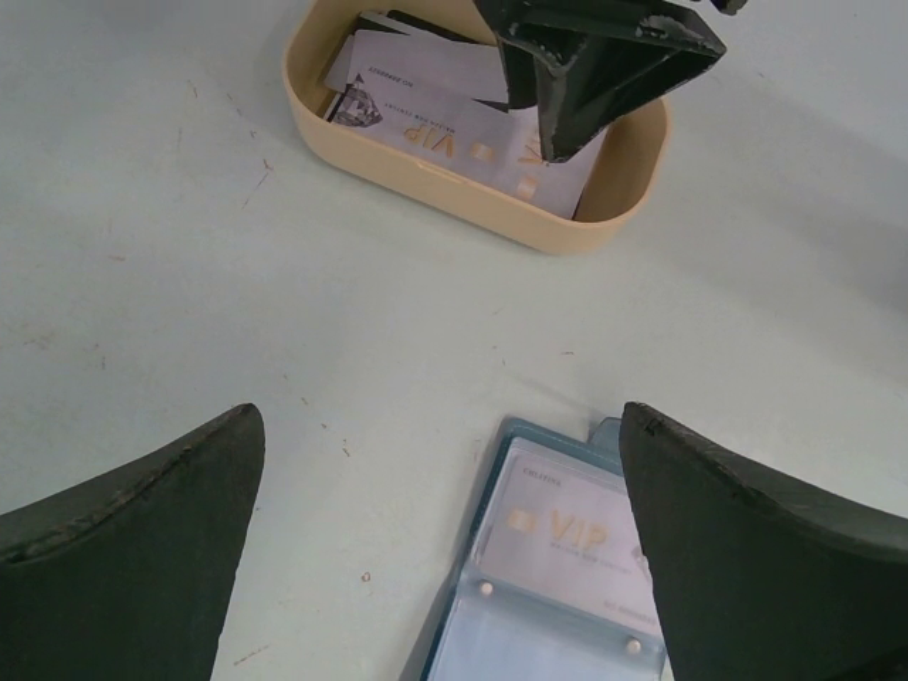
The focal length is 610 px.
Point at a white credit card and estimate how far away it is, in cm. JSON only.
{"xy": [558, 549], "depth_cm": 27.2}
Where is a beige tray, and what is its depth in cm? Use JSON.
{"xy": [626, 169], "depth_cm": 31.3}
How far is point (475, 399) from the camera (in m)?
0.299
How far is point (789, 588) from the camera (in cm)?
7.6
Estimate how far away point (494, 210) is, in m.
0.294
